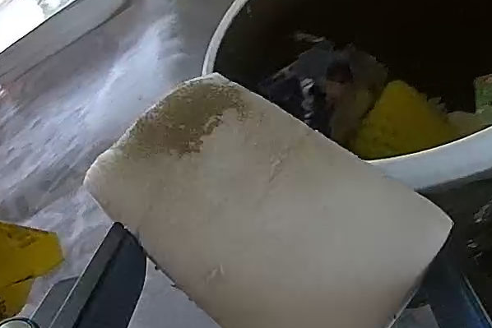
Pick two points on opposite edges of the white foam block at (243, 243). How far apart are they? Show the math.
Actual span ≈ 4.2 cm
Endpoints: (196, 303), (327, 139)
Apparent span = √((327 - 196)² + (303 - 139)²) = 210 px
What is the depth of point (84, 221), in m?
0.227
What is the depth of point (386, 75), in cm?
29.2
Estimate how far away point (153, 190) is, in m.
0.100
